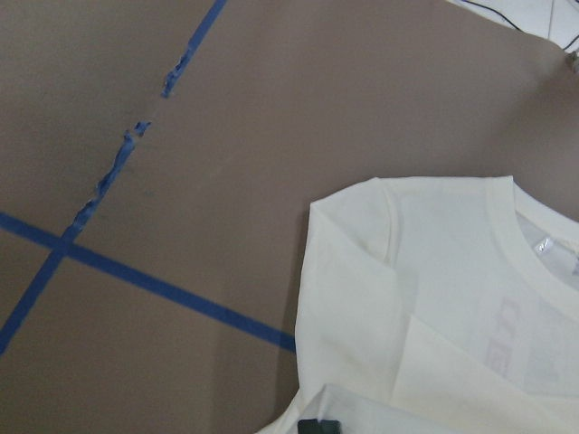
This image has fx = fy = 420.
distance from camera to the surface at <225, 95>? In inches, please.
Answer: 14.6 in
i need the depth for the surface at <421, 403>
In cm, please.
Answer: 29.7 cm
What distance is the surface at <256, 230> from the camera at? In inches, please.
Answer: 12.9 in
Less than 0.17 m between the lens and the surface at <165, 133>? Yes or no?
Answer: no
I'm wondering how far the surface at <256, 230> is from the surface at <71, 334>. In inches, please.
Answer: 5.7 in
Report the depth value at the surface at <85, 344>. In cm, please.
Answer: 27.6 cm
